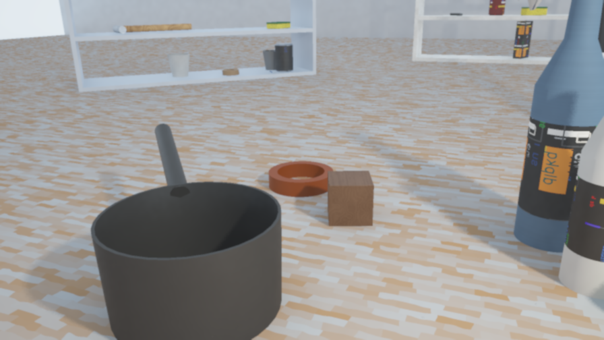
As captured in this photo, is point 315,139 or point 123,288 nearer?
point 123,288

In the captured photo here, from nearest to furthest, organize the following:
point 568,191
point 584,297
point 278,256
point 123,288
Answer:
1. point 123,288
2. point 278,256
3. point 584,297
4. point 568,191

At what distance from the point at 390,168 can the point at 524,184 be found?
298 mm

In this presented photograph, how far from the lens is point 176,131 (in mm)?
1115

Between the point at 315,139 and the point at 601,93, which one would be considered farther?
the point at 315,139

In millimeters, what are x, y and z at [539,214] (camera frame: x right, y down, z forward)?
(274, 51, 551)

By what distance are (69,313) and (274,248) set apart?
8.41 inches

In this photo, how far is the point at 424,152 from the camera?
934mm

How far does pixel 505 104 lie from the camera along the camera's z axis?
135.5 centimetres

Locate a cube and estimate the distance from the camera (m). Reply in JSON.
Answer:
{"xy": [350, 198], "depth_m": 0.616}

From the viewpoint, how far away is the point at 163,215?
516 millimetres

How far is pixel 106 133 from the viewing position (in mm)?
1108

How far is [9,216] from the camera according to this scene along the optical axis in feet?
2.219

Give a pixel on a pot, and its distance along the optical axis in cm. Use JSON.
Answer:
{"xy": [193, 284], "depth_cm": 37.3}

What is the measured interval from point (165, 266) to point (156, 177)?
1.576 feet

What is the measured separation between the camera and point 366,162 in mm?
881

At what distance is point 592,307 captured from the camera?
454mm

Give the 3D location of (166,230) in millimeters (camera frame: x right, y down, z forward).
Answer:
(-148, 66, 522)

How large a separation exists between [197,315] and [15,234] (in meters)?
0.375
